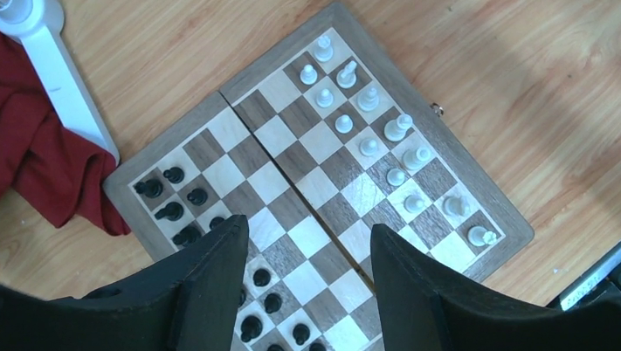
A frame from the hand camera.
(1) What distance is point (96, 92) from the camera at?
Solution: Approximately 38.7 centimeters.
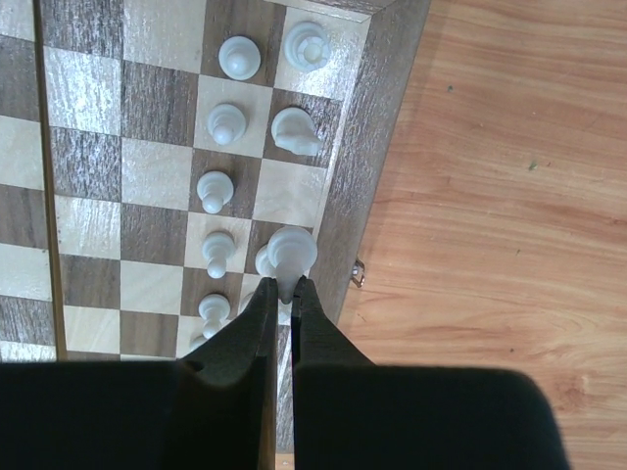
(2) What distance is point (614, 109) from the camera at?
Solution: Approximately 21.7 centimeters.
